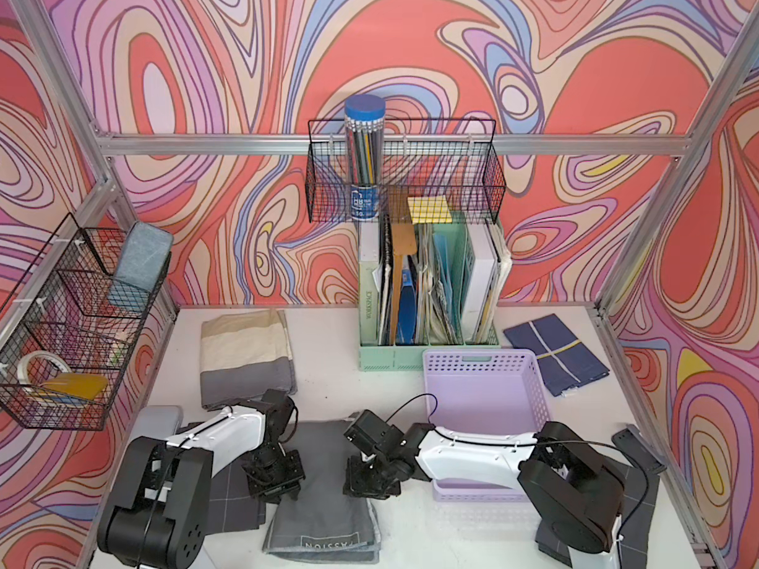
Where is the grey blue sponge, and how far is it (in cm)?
(147, 248), 82.5 cm
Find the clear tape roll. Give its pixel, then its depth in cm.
(65, 365), 74.7 cm
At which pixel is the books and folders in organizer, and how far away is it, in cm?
(446, 285), 93.8 cm
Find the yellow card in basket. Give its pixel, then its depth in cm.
(67, 383), 68.4 cm
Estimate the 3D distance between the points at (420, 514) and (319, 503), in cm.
19.8
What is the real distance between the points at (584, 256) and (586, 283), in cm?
9.6
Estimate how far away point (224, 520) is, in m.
0.856
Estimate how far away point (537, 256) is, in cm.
116.2
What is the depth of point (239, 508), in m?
0.864
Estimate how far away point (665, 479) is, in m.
0.940
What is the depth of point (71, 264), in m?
0.805
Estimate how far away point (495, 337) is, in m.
1.056
